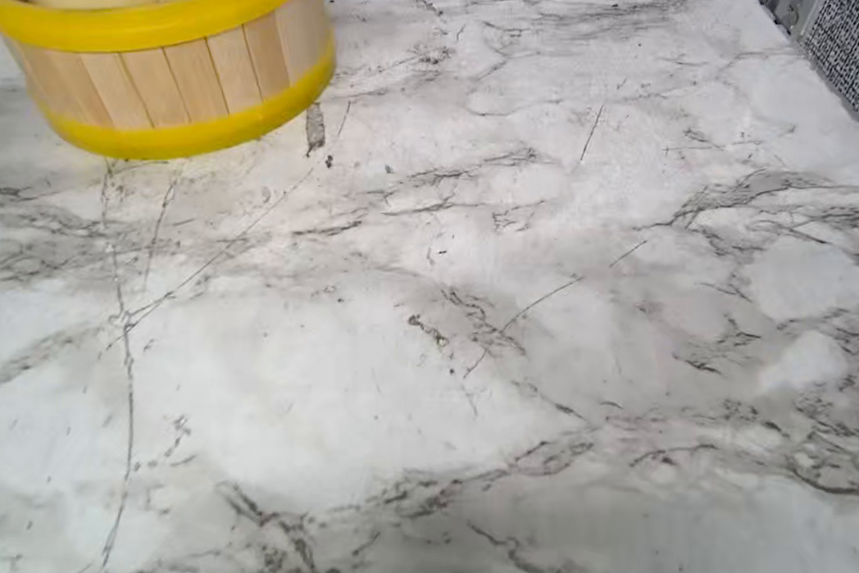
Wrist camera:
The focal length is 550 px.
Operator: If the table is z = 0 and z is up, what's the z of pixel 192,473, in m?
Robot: roughly 0.000 metres
